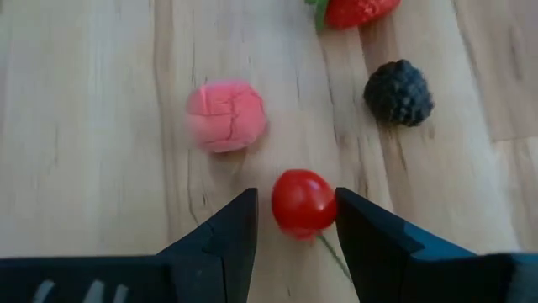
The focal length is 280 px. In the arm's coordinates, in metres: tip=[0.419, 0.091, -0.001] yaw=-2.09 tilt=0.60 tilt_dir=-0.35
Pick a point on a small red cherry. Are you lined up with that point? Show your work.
Small red cherry: at (303, 202)
Going straight down, the gripper lands at: (299, 199)
Gap right in the picture ≈ 0.001 m
Gap up in the picture ≈ -0.002 m
Picture right, in the arm's axes = (cos(yaw), sin(yaw)) = (cos(-2.09), sin(-2.09)) = (-0.496, -0.868)
Picture up, in the arm's axes = (-sin(yaw), cos(yaw)) = (0.868, -0.496)
Move = gap right × picture right + gap up × picture up = 0.001 × (-0.496, -0.868) + (-0.002) × (0.868, -0.496) = (-0.002, 0.000) m
New position = tip + move = (0.419, 0.091) + (-0.002, 0.000) = (0.417, 0.091) m
Distance to move = √((-0.002)² + 0.000²) = 0.002 m
Lined up (within 0.02 m)? 0.002 < 0.02, so yes
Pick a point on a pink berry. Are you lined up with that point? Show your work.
Pink berry: at (225, 115)
Going straight down, the gripper lands at: (299, 199)
Gap right in the picture ≈ -0.026 m
Gap up in the picture ≈ 0.029 m
Picture right, in the arm's axes = (cos(yaw), sin(yaw)) = (cos(-2.09), sin(-2.09)) = (-0.496, -0.868)
Picture up, in the arm's axes = (-sin(yaw), cos(yaw)) = (0.868, -0.496)
Move = gap right × picture right + gap up × picture up = -0.026 × (-0.496, -0.868) + 0.029 × (0.868, -0.496) = (0.038, 0.008) m
New position = tip + move = (0.419, 0.091) + (0.038, 0.008) = (0.457, 0.099) m
Distance to move = √(0.038² + 0.008²) = 0.039 m
Lined up (within 0.02 m)? 0.039 ≥ 0.02, so no
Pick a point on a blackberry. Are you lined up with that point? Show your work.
Blackberry: at (399, 91)
Going straight down, the gripper lands at: (299, 199)
Gap right in the picture ≈ 0.038 m
Gap up in the picture ≈ 0.039 m
Picture right, in the arm's axes = (cos(yaw), sin(yaw)) = (cos(-2.09), sin(-2.09)) = (-0.496, -0.868)
Picture up, in the arm's axes = (-sin(yaw), cos(yaw)) = (0.868, -0.496)
Move = gap right × picture right + gap up × picture up = 0.038 × (-0.496, -0.868) + 0.039 × (0.868, -0.496) = (0.015, -0.052) m
New position = tip + move = (0.419, 0.091) + (0.015, -0.052) = (0.434, 0.039) m
Distance to move = √(0.015² + (-0.052)²) = 0.054 m
Lined up (within 0.02 m)? 0.054 ≥ 0.02, so no
